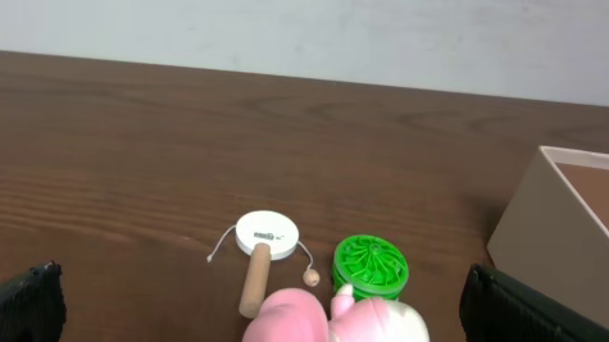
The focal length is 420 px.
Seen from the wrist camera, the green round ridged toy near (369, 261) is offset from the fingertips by 7.9 centimetres right.
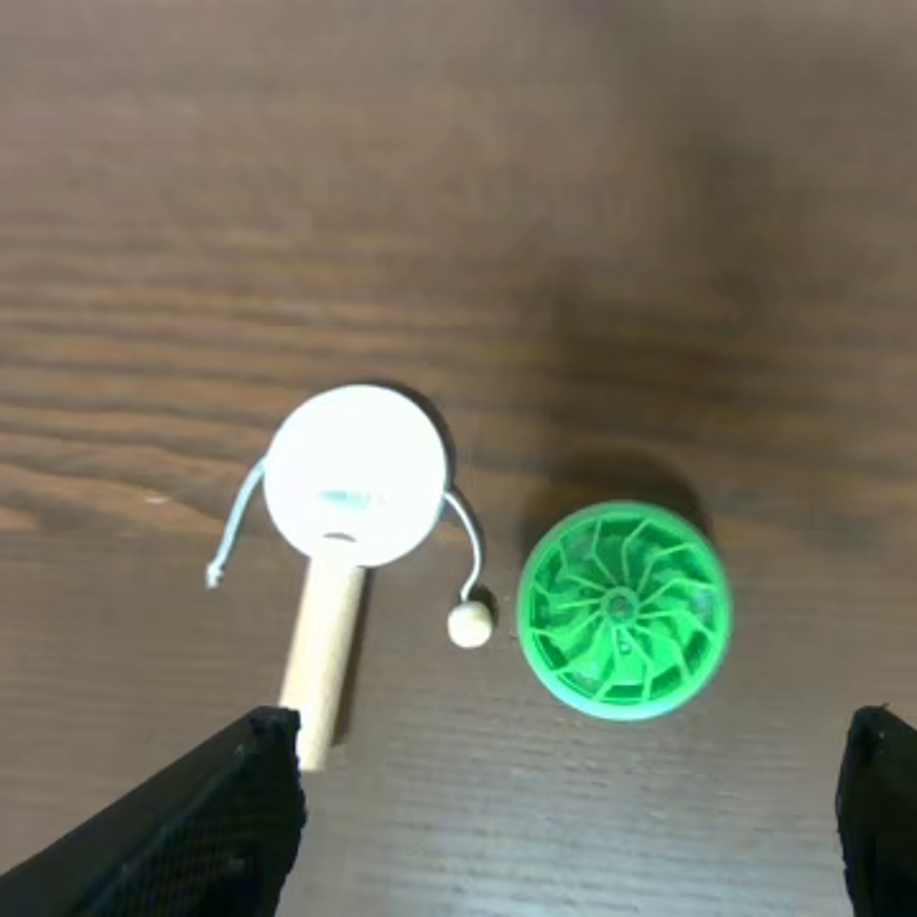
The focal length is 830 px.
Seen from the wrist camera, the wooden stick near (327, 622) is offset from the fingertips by 5.9 centimetres left.
